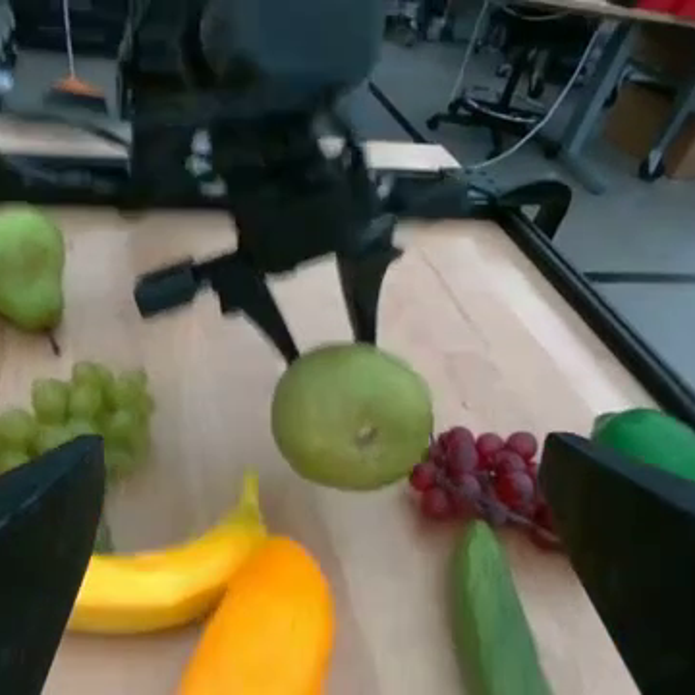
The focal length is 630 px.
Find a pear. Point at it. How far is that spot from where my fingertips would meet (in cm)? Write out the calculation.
Where the fingertips would meet: pixel (322, 457), depth ~ 10.9 cm
Pear: pixel (12, 244), depth ~ 41.2 cm
Ahead = object depth - fingertip depth = 41.2 - 10.9 = 30.3 cm
Right of the fingertips ~ -17.5 cm
Down from the fingertips ~ -8.9 cm
Total distance = sqrt(ahead**2 + right**2 + down**2) = sqrt(30.3**2 + (-17.5)**2 + (-8.9)**2) = 36.1 cm
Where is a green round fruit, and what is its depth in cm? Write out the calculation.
Pixel: (350, 404)
Edge pixels: (271, 417), (431, 417)
Size in the image = 431 - 271 = 160 px
Physical size ~ 7.6 cm
Depth = focal length * physical size / size in the image = 630 * 7.6 / 160 = 29.9 cm
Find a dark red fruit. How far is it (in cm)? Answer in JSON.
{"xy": [522, 443], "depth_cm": 37.1}
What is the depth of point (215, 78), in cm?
27.5
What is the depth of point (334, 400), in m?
0.285
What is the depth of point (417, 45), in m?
4.176
